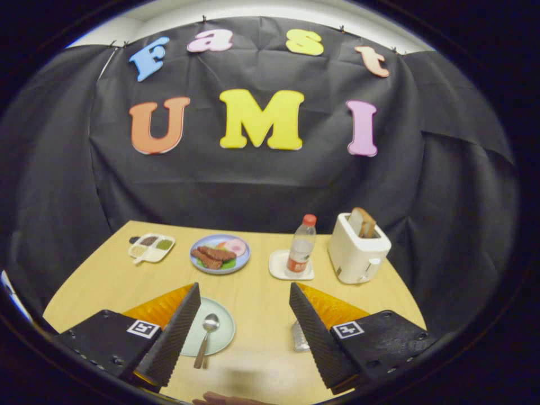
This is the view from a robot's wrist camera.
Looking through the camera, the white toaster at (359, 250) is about 0.410 m away.
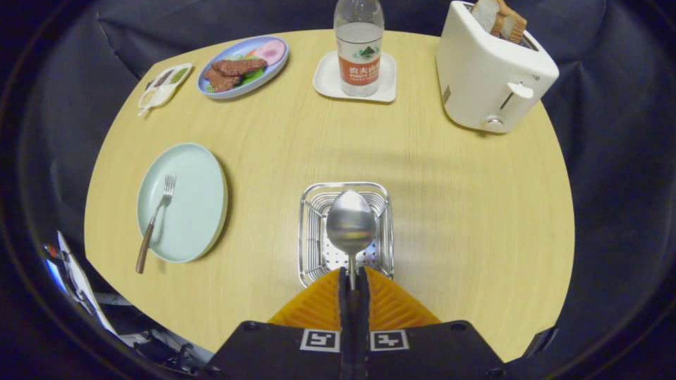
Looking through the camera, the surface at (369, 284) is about 0.119 m away.
